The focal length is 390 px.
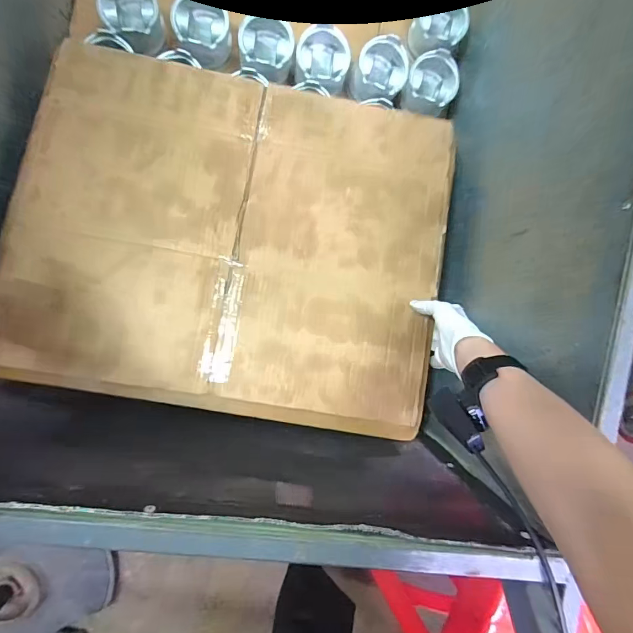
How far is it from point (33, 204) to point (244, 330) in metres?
0.344

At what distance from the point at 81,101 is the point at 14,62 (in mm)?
81

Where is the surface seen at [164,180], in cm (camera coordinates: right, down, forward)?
(-22.7, -20.2, 57.6)

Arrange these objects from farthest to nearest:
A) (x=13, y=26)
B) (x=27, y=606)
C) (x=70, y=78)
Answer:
1. (x=27, y=606)
2. (x=70, y=78)
3. (x=13, y=26)

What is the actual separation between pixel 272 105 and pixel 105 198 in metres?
0.290

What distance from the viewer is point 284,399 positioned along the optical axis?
56.1 cm

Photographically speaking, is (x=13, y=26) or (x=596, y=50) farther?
(x=13, y=26)

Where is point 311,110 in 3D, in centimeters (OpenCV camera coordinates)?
(-0.7, -32.9, 61.7)

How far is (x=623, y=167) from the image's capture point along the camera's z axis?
0.343m

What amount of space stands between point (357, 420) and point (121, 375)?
1.121ft

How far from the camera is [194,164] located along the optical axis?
0.583 m

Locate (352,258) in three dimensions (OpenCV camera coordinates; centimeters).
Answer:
(5.5, -8.8, 59.3)

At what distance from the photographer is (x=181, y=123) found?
0.585 meters

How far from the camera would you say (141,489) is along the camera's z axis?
444 mm

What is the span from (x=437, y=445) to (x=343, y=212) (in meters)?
0.381

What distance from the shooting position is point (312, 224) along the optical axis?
597 mm

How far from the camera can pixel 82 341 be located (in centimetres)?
53.7

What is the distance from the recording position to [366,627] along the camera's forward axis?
1.040 metres

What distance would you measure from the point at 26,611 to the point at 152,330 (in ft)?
2.653

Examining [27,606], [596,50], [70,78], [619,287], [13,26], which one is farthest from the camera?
[27,606]

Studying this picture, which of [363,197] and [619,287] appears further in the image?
[363,197]

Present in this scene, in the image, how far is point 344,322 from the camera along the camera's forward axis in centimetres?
58.1

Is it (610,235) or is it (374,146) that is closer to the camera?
(610,235)
